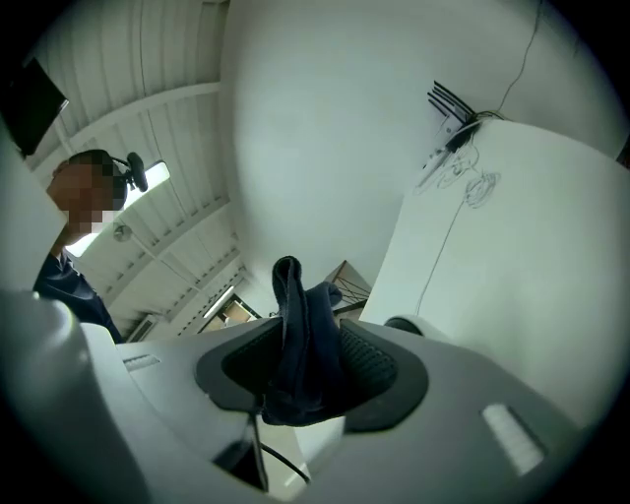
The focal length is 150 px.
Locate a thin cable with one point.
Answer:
(441, 254)

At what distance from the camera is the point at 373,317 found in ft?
1.196

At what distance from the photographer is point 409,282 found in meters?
0.324

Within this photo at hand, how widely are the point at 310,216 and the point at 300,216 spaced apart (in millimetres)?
127

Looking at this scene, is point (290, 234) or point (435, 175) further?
point (290, 234)

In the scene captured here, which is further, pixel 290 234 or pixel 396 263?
pixel 290 234

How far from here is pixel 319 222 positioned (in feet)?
4.746

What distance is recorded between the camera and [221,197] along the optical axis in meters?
2.175

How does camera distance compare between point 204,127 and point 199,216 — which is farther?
point 199,216

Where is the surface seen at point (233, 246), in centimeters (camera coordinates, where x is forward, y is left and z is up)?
(349.0, 199.6, 2.5)

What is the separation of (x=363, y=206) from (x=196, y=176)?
6.759 ft

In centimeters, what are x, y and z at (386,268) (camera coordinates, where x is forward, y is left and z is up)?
(49.7, -26.1, -7.4)

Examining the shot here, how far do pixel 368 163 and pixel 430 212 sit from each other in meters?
0.620

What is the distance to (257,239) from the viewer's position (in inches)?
97.98

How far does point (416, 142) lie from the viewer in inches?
24.60

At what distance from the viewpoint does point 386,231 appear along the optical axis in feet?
3.635

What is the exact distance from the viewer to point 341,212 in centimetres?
123.1

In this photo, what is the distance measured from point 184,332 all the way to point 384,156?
5.823 metres
